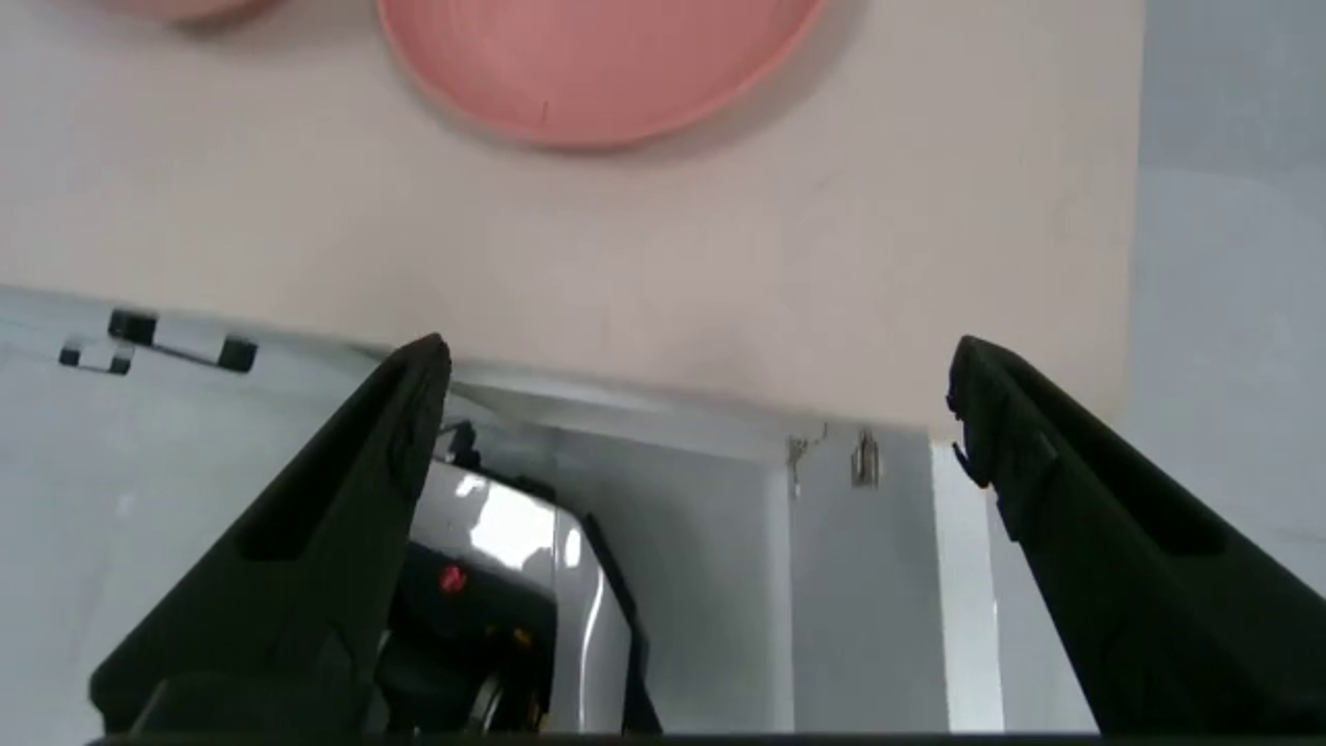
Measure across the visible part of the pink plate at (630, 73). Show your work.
Actual span ~ 13.0 cm
Endpoints: (413, 73), (765, 73)
Span in pixels = 765 - 413 = 352 px
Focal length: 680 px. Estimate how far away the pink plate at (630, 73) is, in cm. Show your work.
Depth = focal length * actual span / span in pixels = 680 * 13.0 / 352 = 25.1 cm
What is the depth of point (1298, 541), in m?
0.870
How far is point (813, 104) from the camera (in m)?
0.241
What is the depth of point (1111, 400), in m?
0.212
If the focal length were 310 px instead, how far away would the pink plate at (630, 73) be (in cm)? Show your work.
Depth = focal length * actual span / span in pixels = 310 * 13.0 / 352 = 11.4 cm
